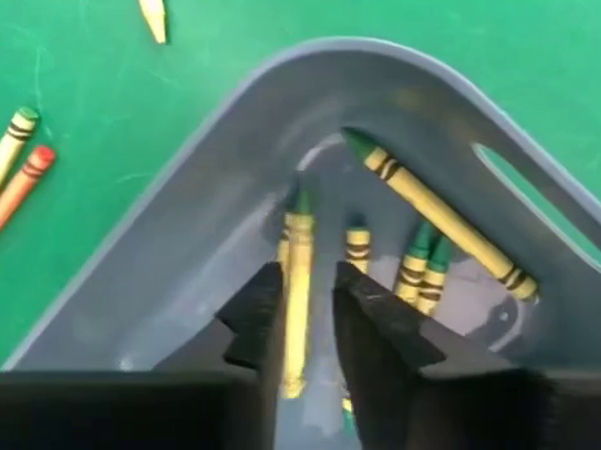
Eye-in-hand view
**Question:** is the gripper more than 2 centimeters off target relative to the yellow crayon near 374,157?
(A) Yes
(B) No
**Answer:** A

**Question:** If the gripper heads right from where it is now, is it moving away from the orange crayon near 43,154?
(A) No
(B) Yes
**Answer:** B

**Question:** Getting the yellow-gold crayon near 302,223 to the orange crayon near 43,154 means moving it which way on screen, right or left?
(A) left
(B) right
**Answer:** A

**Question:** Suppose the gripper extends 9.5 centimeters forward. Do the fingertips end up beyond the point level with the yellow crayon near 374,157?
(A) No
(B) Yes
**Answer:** B

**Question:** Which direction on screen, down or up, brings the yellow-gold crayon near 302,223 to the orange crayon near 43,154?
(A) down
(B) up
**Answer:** B

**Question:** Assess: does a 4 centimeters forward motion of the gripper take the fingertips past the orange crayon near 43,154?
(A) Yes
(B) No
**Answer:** B

